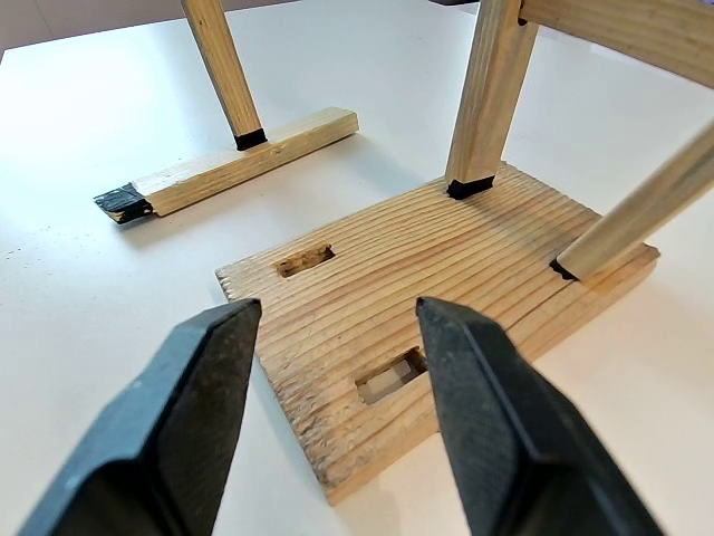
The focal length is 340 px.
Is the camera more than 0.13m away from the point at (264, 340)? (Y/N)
Y.
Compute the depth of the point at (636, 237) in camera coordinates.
Approximately 0.155m.
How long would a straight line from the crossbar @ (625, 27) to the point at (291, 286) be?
Just about 0.192m.
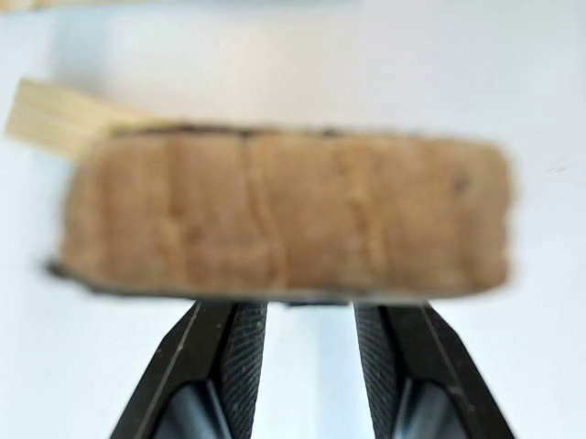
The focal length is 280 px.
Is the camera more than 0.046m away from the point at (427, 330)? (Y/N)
Y.
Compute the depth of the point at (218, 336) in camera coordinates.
Approximately 0.061m.
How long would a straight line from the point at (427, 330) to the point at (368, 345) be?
Just about 0.018m.
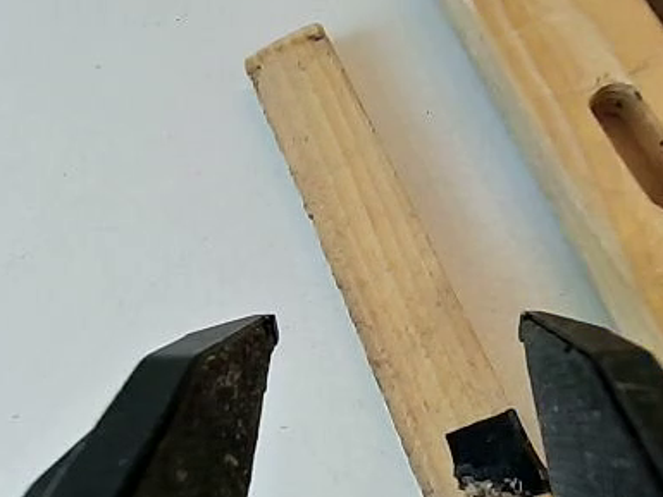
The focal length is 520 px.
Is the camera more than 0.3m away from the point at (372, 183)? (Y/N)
N.
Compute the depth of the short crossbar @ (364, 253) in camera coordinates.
Approximately 0.133m.
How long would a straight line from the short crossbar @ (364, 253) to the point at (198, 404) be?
Just about 0.071m.
